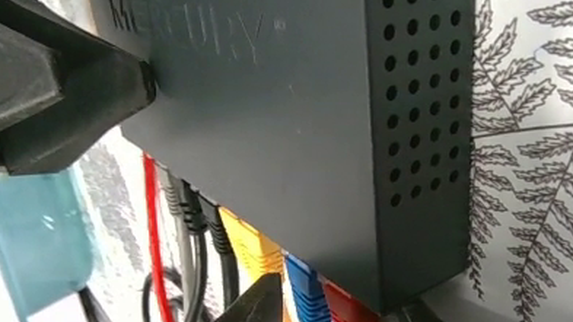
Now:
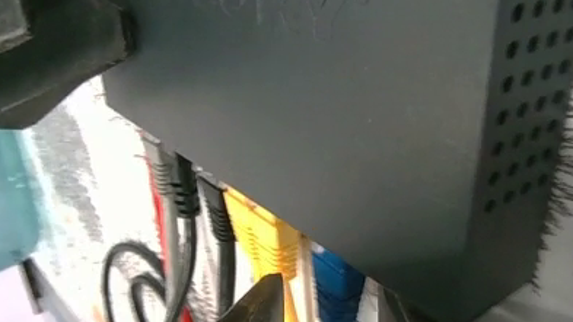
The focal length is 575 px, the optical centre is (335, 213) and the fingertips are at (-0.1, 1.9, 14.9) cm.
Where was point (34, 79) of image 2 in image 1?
[65, 129]
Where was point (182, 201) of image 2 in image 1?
[190, 219]
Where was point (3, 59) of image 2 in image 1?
[38, 115]
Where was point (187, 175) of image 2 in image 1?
[192, 196]
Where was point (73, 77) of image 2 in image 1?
[101, 125]
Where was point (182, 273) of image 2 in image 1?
[195, 286]
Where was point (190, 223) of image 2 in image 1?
[198, 240]
